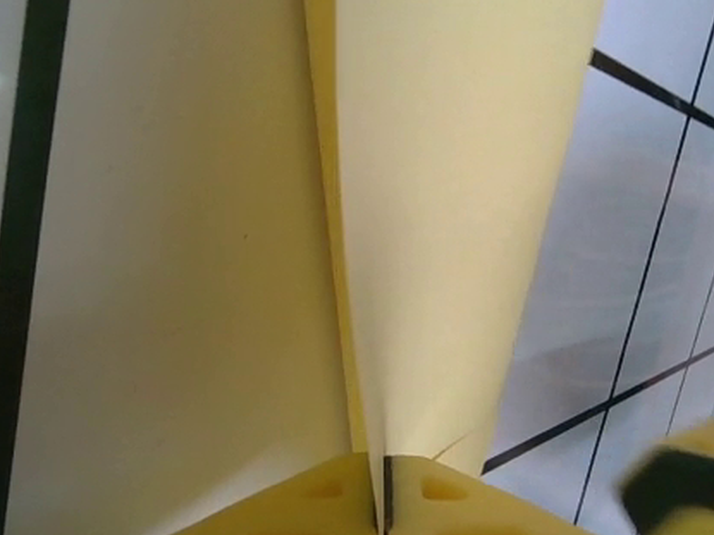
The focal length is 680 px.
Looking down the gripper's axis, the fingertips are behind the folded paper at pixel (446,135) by 4.6 centimetres.
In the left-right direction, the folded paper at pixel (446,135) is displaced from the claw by 1.1 centimetres to the right.
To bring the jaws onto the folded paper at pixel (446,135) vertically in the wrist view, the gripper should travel 3.6 centimetres up.
